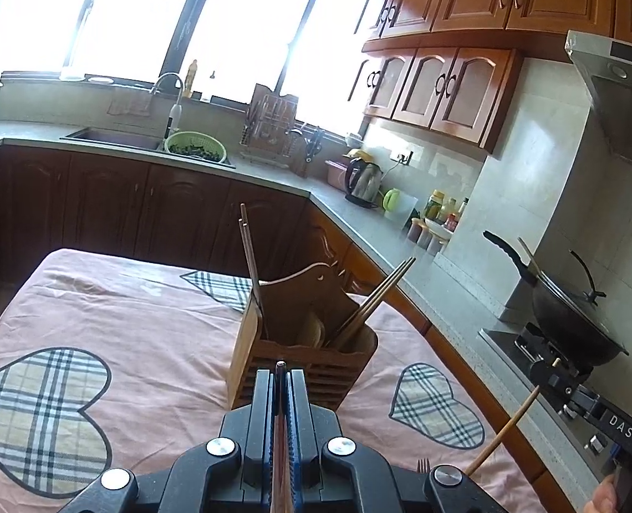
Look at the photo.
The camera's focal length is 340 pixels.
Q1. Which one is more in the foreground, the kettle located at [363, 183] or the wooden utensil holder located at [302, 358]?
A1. The wooden utensil holder

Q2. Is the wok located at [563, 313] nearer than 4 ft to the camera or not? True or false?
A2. True

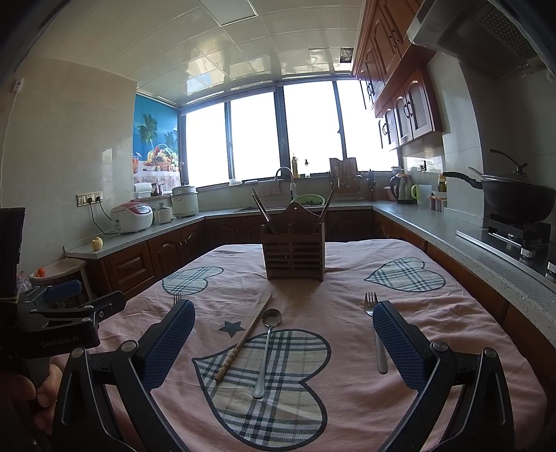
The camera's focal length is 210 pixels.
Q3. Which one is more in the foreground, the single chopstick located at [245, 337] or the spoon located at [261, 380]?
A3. The spoon

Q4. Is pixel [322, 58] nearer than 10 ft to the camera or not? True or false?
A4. True

